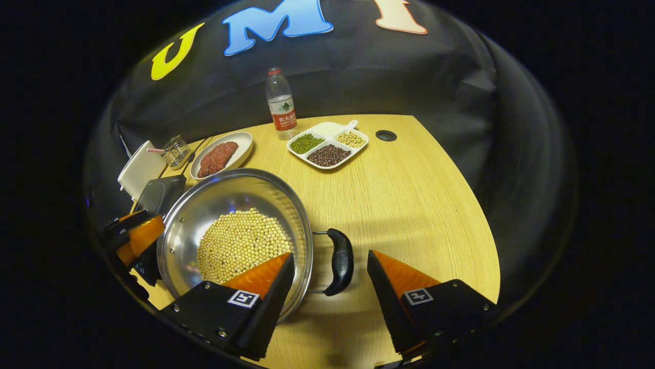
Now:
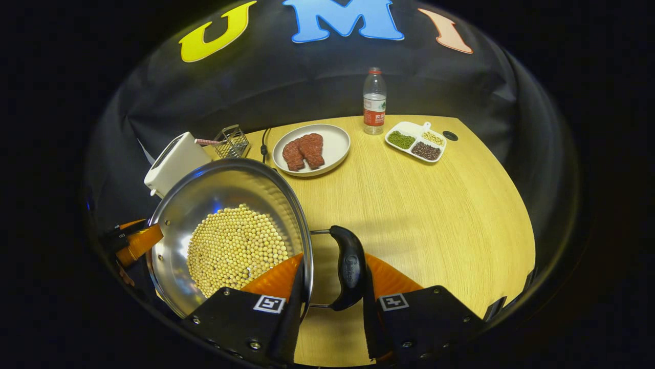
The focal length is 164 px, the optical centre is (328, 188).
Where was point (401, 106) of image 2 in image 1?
[331, 105]
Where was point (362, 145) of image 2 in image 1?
[266, 152]
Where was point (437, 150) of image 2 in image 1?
[346, 154]
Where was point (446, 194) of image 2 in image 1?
[329, 212]
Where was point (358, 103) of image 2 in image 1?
hidden
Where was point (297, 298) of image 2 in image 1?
on the gripper
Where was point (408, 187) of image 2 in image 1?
hidden
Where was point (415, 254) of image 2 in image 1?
hidden
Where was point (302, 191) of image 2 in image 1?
hidden
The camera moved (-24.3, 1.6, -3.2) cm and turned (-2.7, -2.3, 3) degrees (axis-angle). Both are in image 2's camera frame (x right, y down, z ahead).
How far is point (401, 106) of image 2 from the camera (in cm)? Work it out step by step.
Same point in image 1: (331, 105)
Lens distortion: too large to triangulate
Depth by eye ≈ 46.9 cm
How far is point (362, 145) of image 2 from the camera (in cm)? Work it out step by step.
Same point in image 1: (266, 152)
Lens distortion: too large to triangulate
Depth by eye ≈ 42.6 cm
